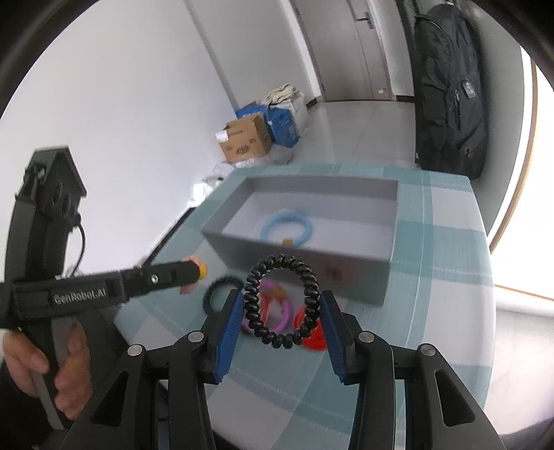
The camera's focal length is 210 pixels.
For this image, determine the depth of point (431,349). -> About 61 millimetres.
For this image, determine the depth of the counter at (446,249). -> About 170 millimetres.
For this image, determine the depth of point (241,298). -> About 112 millimetres.
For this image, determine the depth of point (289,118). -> About 1331 millimetres.
